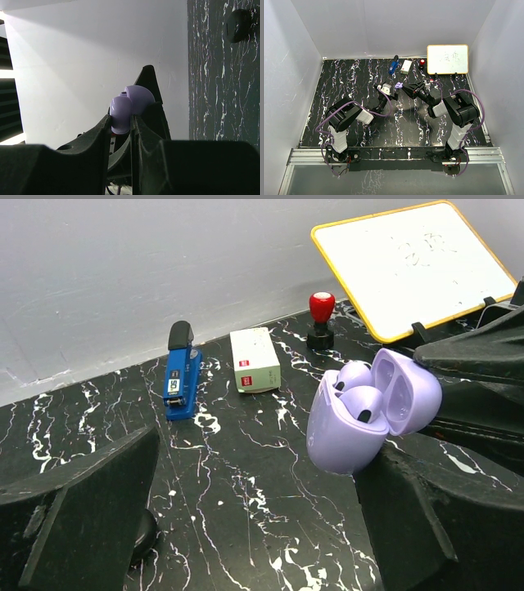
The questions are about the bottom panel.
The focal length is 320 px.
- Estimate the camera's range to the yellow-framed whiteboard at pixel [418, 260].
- 490 millimeters
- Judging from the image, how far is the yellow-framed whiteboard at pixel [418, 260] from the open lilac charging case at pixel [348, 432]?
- 495 millimeters
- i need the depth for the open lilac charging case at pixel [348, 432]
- 107 millimeters
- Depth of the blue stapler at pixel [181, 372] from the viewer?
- 387 millimeters
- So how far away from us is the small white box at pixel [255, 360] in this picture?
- 399 millimeters
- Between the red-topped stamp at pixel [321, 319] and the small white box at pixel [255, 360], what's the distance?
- 125 millimeters
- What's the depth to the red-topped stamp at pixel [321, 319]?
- 452 millimeters
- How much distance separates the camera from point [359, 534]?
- 255 millimeters
